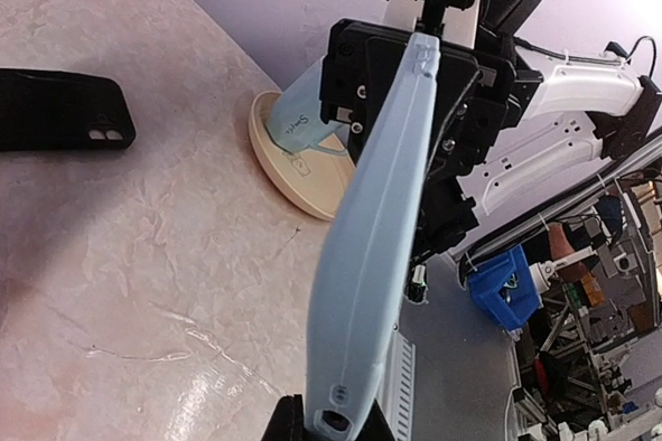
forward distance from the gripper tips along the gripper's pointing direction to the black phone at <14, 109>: 18 cm
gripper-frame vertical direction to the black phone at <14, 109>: up
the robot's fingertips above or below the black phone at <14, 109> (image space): below
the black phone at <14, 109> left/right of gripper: left
